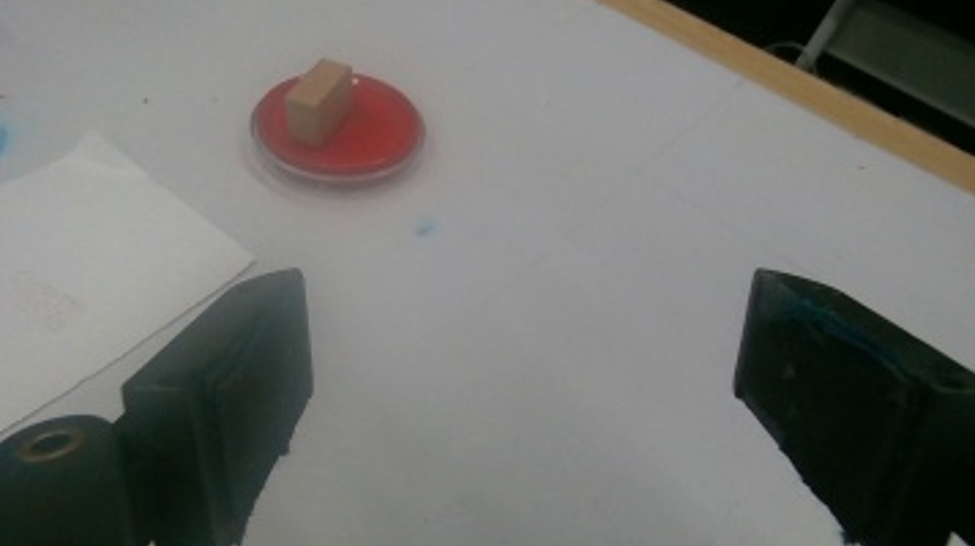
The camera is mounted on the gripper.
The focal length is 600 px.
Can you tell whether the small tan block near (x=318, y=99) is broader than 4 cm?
no
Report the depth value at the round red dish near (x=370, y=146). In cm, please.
Estimated at 27.0 cm.
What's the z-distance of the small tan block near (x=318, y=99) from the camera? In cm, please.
Somewhere near 24.8 cm.
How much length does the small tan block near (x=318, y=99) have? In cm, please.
I make the small tan block near (x=318, y=99) about 3.9 cm.
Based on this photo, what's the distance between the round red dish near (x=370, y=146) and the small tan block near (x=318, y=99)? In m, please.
Roughly 0.032 m in a straight line.
